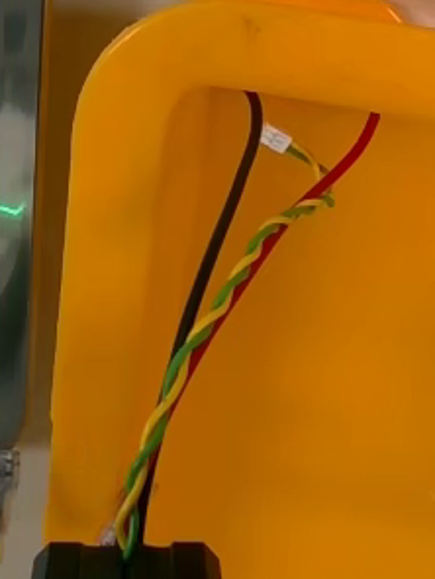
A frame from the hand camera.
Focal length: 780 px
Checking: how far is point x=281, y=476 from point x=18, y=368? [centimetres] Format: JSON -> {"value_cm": 9.2}
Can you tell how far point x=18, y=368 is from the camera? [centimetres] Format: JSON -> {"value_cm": 21.1}
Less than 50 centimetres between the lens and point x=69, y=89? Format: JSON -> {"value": true}
